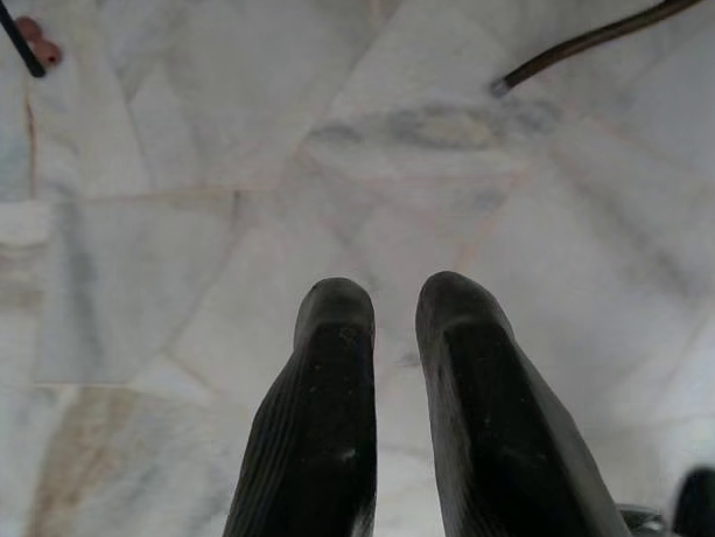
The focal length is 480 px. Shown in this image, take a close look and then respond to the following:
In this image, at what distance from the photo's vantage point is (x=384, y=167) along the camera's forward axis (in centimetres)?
72.0

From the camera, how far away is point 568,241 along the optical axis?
0.651m

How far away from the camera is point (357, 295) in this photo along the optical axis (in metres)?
0.092

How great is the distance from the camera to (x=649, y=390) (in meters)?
0.595

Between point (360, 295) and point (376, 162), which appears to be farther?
point (376, 162)

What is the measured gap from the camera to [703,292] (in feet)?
1.997

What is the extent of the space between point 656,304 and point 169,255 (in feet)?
2.372

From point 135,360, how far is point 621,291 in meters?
0.723

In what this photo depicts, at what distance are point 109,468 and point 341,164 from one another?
0.583 metres

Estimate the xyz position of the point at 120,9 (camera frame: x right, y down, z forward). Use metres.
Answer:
(-0.433, -0.472, 0.864)

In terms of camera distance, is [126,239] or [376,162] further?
[126,239]

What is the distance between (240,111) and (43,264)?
1.412 ft

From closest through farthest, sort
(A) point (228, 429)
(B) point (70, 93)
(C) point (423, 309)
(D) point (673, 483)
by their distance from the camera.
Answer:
(C) point (423, 309)
(D) point (673, 483)
(A) point (228, 429)
(B) point (70, 93)

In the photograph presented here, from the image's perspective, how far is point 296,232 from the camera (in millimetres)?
726

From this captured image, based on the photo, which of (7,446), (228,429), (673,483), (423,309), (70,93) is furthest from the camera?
(70,93)

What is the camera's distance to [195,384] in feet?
2.341

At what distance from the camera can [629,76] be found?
2.371ft

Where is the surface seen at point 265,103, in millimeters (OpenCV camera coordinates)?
(-155, -277, 793)

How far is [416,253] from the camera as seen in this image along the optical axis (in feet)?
2.232

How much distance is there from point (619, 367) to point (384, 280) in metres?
0.332

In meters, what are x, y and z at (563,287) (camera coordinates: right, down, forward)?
(0.282, 0.026, 0.639)

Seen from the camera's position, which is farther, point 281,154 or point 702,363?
point 281,154

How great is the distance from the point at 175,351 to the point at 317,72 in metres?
0.508
